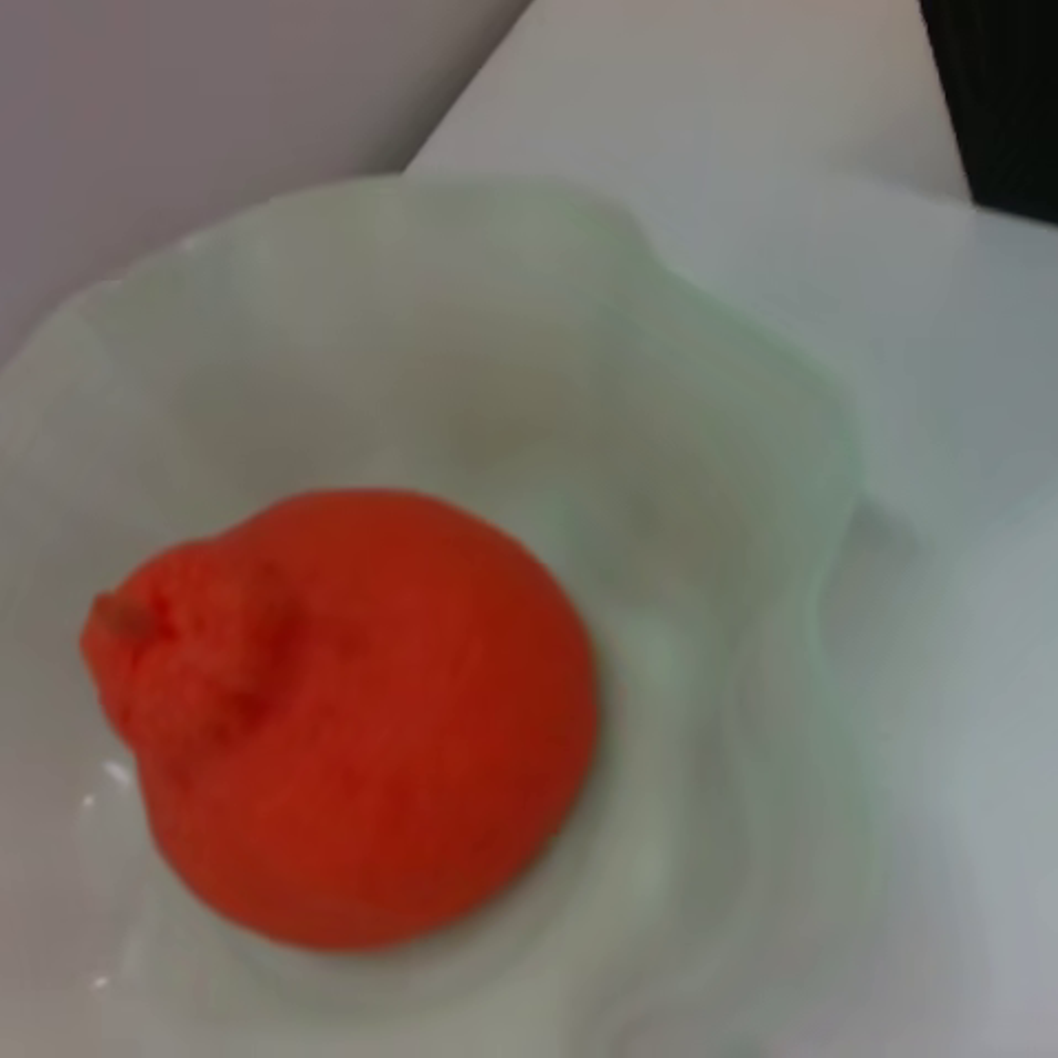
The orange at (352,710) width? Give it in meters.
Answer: 0.079 meters
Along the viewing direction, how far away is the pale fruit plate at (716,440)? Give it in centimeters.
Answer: 24.0 centimeters
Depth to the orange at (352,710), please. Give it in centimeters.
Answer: 21.3 centimeters
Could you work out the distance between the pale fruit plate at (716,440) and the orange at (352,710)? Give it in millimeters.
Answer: 78 millimeters
